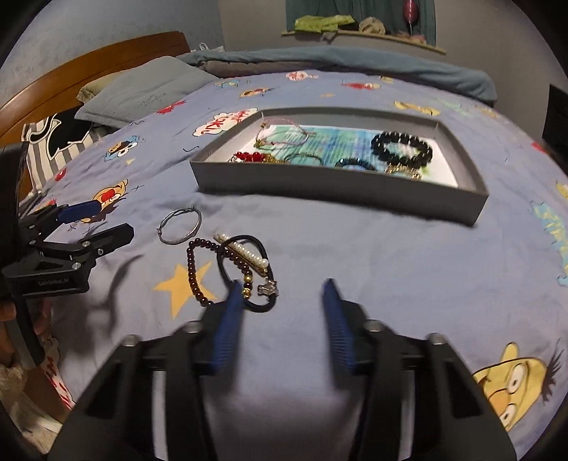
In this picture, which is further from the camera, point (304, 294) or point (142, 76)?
point (142, 76)

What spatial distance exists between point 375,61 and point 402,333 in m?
1.178

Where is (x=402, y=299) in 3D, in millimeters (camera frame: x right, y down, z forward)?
(72, 39, 111)

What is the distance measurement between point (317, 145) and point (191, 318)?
24.6cm

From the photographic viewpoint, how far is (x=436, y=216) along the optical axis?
148 millimetres

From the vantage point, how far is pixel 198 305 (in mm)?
134

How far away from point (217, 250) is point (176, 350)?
108 mm

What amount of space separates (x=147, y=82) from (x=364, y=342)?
3.723ft

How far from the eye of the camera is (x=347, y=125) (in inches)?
11.63

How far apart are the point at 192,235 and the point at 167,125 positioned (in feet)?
1.475

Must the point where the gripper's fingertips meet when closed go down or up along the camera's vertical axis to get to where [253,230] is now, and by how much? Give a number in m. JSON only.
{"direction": "up", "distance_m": 0.038}

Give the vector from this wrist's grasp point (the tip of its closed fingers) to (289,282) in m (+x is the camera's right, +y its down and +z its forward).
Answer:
(0.004, -0.005, 0.008)

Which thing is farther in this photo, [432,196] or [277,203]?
[277,203]

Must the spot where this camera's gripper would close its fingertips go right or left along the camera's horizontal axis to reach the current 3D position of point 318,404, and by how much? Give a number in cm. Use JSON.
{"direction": "right", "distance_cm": 1.7}

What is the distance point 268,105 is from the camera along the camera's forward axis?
0.449 meters

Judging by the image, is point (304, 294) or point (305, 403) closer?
point (305, 403)

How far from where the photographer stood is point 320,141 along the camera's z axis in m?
0.275

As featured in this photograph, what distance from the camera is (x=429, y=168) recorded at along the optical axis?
20.1 cm

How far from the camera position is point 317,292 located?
0.128 m

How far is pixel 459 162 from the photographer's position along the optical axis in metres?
0.175

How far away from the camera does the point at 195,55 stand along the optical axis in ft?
3.126

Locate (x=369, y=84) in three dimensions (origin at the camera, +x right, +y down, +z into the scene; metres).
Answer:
(0.318, -0.533, 0.605)

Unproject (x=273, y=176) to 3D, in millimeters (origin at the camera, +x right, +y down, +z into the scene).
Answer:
(-6, -49, 185)

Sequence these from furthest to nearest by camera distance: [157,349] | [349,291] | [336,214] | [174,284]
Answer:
[336,214]
[174,284]
[349,291]
[157,349]

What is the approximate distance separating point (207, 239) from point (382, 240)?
0.141 m

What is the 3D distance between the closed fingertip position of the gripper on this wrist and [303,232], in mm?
53

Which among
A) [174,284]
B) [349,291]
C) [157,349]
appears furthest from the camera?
[174,284]
